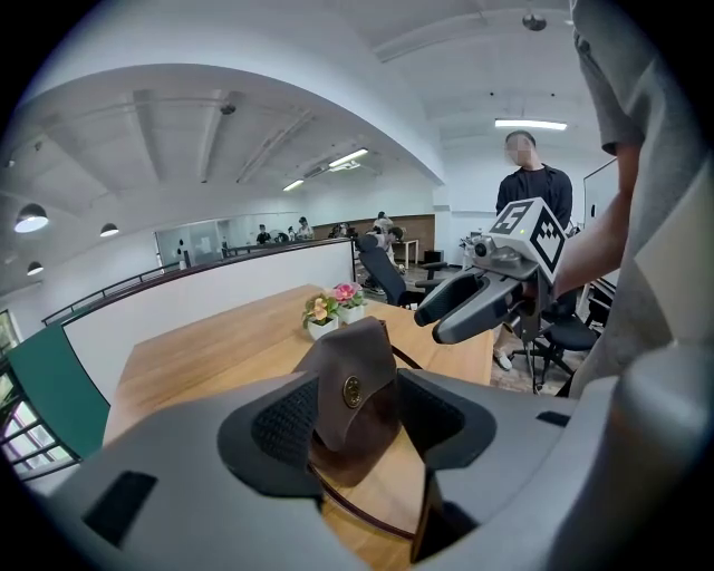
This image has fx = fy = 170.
**How far is the point at (408, 144) to the point at (317, 297) (cm)? No need to be exact. Number only.**
257

**How far is the point at (383, 280) to the point at (344, 189) (cm)? No need to be exact. Number only.**
489

**How far is the point at (343, 337) to the point at (443, 147) (cm)? No need to be exact. Number only.**
467

**If I'm looking through this camera, how far away is the point at (383, 280) (cm)? No need to be exact. Number only.**
131

**Camera-wise, the point at (344, 189) or the point at (317, 297), which is closer?**
point at (317, 297)

